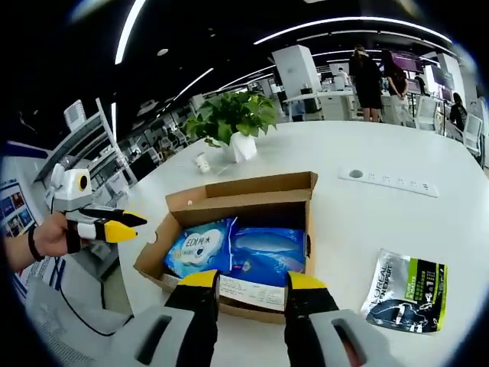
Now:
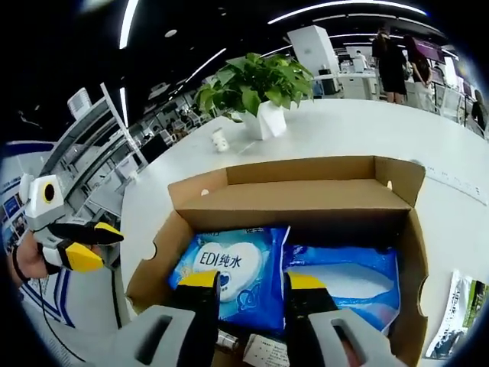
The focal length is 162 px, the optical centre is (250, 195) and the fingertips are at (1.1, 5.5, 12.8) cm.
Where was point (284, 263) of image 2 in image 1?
[231, 234]
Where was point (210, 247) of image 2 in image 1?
[192, 236]
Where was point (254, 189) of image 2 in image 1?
[224, 199]
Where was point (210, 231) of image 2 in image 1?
[192, 226]
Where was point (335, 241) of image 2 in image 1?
[271, 225]
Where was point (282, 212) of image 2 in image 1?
[238, 209]
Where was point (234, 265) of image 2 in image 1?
[206, 242]
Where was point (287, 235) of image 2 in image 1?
[235, 220]
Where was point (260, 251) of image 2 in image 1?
[221, 232]
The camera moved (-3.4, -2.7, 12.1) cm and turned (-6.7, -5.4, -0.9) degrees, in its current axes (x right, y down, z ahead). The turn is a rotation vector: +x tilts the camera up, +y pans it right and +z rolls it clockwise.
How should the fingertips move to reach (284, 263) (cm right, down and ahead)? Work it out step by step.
Match in image 1: (231, 234)
Lens distortion: small
With the camera's turn undone = (231, 234) rotated by (6.7, 5.4, 0.9) degrees = (246, 214)
Disparity in y = 214 − 263 = -49 px
Pixels from centre = 214 − 195 = 19 px
Depth = (focal length × move down − pixels from centre × move ahead) / disparity = (162 × (-2.7) − 19 × 12.1) / (-49) = (-437.4 − 229.9) / (-49) = -667.3 / (-49) = 13.6 cm
Right of the camera ≈ 3.1 cm
Down from the camera ≈ 6.1 cm
From the fingertips = (right, down, depth) − fingertips = (3.1, 6.1, 13.6) − (1.1, 5.5, 12.8) = (2.0, 0.6, 0.8) cm
If I closed now, would that point be between the fingertips? maybe
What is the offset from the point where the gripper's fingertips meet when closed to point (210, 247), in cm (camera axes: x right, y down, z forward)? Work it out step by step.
Match in image 1: (192, 236)
Lens distortion: small
With the camera's turn undone = (192, 236) rotated by (6.7, 5.4, 0.9) degrees = (209, 215)
Disparity in y = 215 − 247 = -32 px
Pixels from centre = 215 − 195 = 20 px
Depth = (focal length × move down − pixels from centre × move ahead) / disparity = (162 × (-2.7) − 20 × 12.1) / (-32) = (-437.4 − 242) / (-32) = -679.4 / (-32) = 21.2 cm
Right of the camera ≈ -5.6 cm
Down from the camera ≈ 7.1 cm
From the fingertips = (right, down, depth) − fingertips = (-5.6, 7.1, 21.2) − (1.1, 5.5, 12.8) = (-6.7, 1.6, 8.4) cm
If I closed now, would that point be between the fingertips? no
